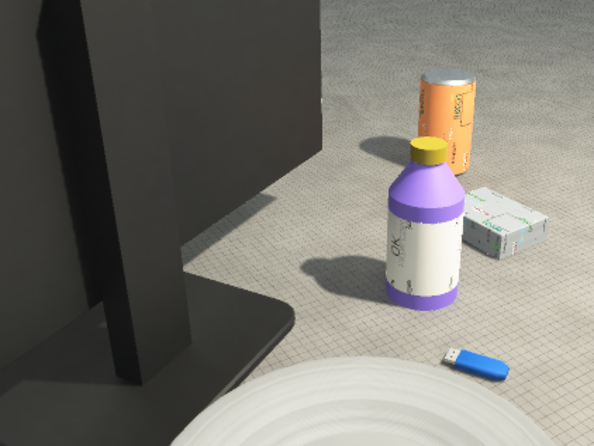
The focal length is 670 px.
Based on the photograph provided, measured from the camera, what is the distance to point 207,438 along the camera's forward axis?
1.413ft

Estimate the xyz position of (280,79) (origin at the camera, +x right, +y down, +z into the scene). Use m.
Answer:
(-0.015, -0.131, 0.612)

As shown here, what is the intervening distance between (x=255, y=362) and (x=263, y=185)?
0.18 metres

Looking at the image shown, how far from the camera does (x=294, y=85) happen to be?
2.085ft

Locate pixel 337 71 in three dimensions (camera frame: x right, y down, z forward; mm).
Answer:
(77, -292, 1278)

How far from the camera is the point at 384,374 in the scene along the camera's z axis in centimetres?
47.4

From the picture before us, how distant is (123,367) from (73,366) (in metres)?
0.05

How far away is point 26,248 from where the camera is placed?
0.41 metres

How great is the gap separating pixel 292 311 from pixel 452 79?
0.37 m

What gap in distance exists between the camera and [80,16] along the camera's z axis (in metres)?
0.37

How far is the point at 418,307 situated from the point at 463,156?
0.978ft

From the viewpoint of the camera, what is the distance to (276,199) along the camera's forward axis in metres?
0.78

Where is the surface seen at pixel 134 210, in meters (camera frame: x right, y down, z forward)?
(-0.104, -0.008, 0.442)

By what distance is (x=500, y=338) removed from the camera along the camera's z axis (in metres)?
0.54

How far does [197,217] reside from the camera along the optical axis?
0.55 metres

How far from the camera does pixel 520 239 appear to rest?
2.120 ft
